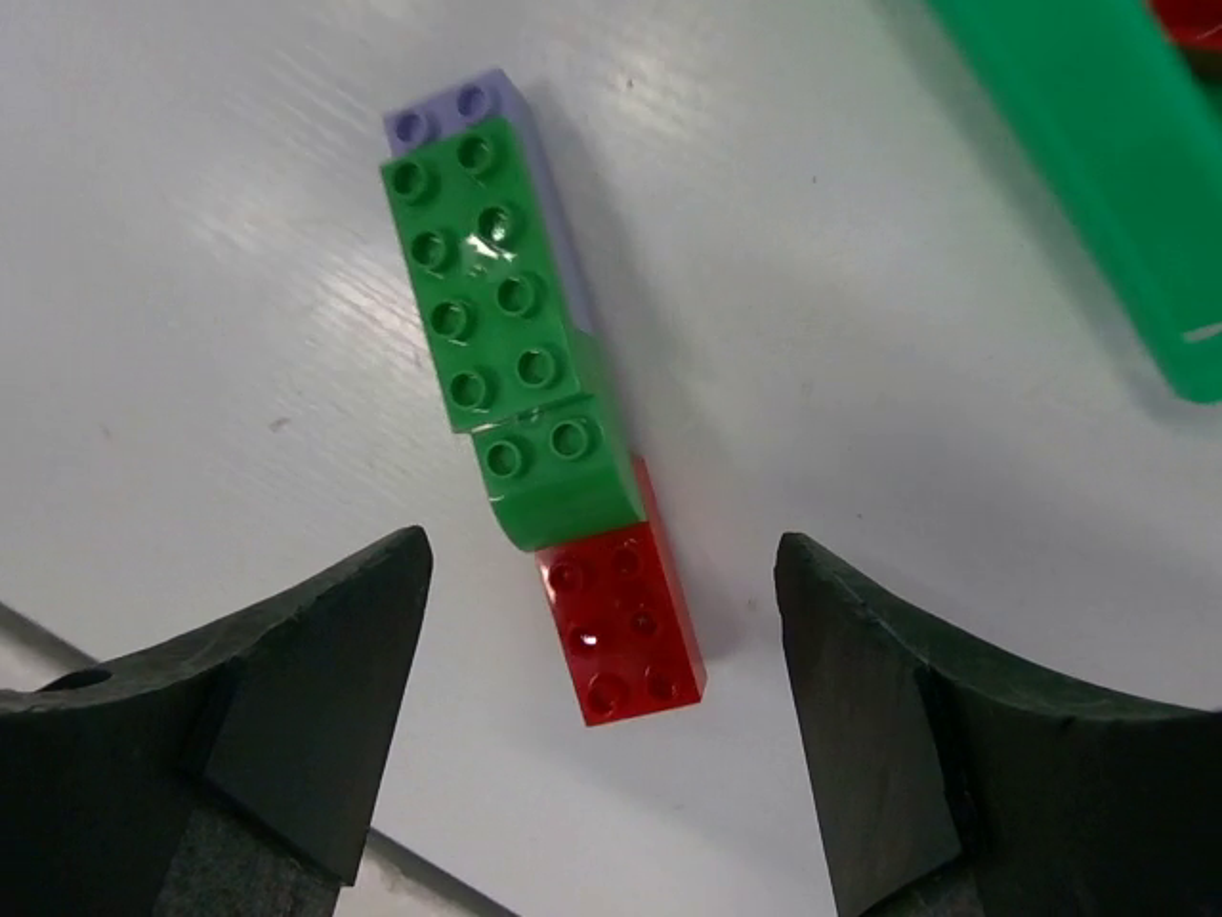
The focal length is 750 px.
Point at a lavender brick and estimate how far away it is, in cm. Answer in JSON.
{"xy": [485, 96], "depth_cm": 16.7}
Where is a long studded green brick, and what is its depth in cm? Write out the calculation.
Location: (510, 354)
Endpoints: (442, 142), (530, 409)
Apparent size = √((530 − 442)² + (409 − 142)²) = 281 px
Physical size ≈ 6.1 cm
Distance = focal length × physical size / apparent size = 750 × 6.1 / 281 = 16.3 cm
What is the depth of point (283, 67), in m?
0.192
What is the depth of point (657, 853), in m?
0.228
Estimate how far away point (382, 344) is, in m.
0.205
